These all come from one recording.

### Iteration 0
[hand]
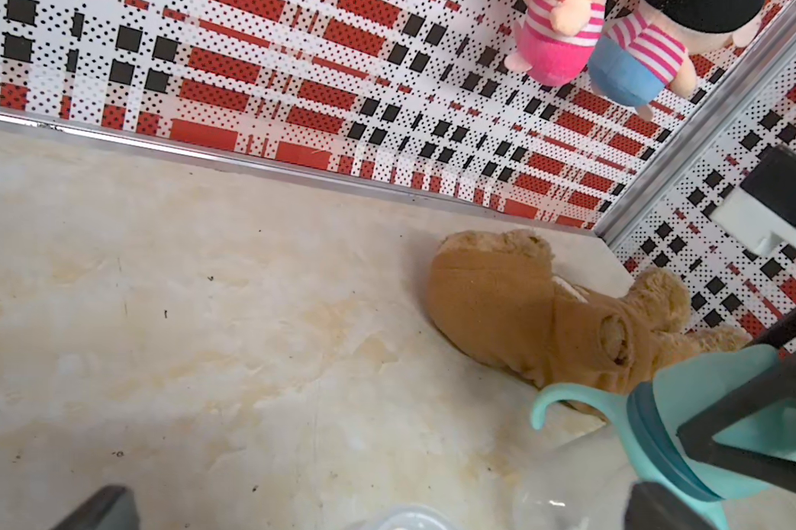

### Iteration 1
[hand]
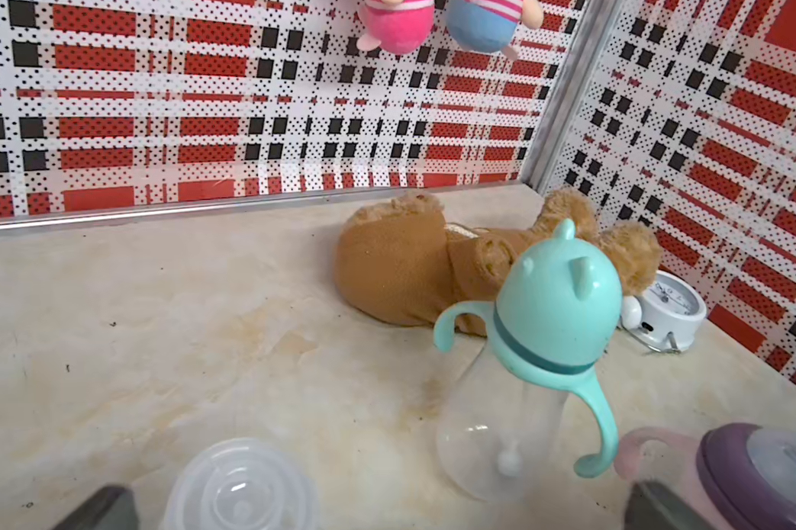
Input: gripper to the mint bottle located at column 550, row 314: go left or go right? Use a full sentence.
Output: For alignment with the mint bottle located at column 550, row 314, the direction of travel is right.
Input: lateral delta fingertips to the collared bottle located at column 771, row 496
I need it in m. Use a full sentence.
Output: Lining my fingers up with the collared bottle located at column 771, row 496 takes a sideways move of 0.180 meters to the right.
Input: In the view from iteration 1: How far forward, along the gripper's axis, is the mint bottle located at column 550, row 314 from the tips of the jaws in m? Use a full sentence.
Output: The axial distance from the jaws to the mint bottle located at column 550, row 314 is 0.172 meters.
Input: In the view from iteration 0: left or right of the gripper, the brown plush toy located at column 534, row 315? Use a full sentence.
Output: Compared with the jaws, the brown plush toy located at column 534, row 315 is off to the right.
